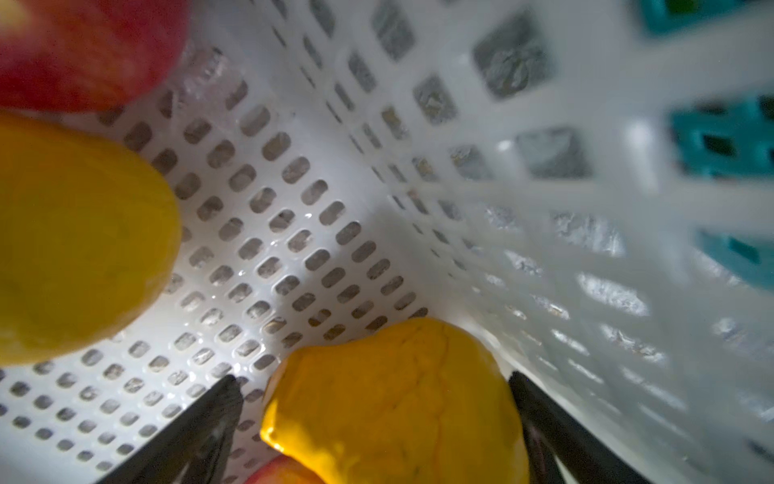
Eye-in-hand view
Input: Sweeping your eyes across from the left edge, would the red apple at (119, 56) be seen after or before the midpoint?
Output: before
Input: Consider two statements: the yellow fruit at (391, 407) is to the right of the red apple, and the yellow fruit at (391, 407) is to the left of the red apple. Which statement fails, the second claim or the first claim?
Output: the second claim
